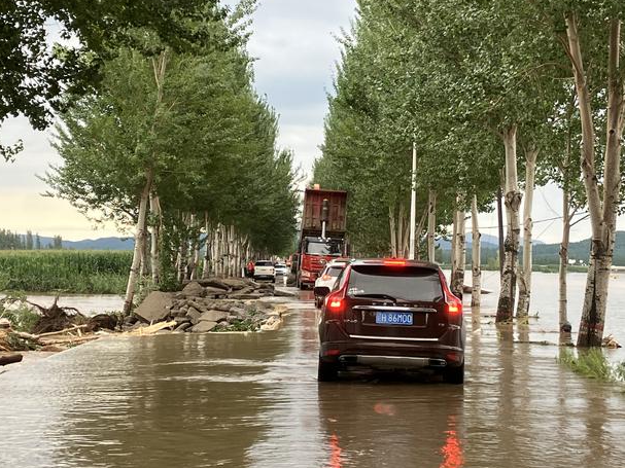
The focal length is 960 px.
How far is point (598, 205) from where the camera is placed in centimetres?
1869

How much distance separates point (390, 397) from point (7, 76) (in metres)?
7.91

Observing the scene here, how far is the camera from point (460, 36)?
1000 inches

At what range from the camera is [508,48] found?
2312cm

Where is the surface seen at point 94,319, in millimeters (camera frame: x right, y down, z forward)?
(-6289, 2462, 27652)

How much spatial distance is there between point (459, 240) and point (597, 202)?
86.1 feet

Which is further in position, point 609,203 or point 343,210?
point 343,210

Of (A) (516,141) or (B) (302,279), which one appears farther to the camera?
(B) (302,279)

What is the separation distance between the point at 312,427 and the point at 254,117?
160 ft

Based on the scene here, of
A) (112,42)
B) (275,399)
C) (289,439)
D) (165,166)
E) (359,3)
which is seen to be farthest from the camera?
(359,3)

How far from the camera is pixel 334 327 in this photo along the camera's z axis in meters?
12.2

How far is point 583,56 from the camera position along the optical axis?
21252 mm

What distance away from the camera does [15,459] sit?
24.3 feet

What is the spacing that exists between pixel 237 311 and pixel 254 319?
243cm

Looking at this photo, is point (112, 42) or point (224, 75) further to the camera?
point (224, 75)

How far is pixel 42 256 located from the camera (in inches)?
2611

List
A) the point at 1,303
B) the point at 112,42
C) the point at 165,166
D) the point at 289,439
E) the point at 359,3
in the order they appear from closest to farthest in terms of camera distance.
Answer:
the point at 289,439 < the point at 112,42 < the point at 1,303 < the point at 165,166 < the point at 359,3

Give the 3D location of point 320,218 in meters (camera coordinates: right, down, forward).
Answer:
(0.45, -0.84, 52.38)

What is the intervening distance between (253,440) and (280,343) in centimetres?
1091

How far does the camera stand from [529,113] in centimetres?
2176

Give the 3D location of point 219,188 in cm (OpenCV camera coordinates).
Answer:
(-428, -209, 4435)

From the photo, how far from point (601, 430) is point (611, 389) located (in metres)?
3.54

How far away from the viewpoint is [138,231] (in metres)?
32.2
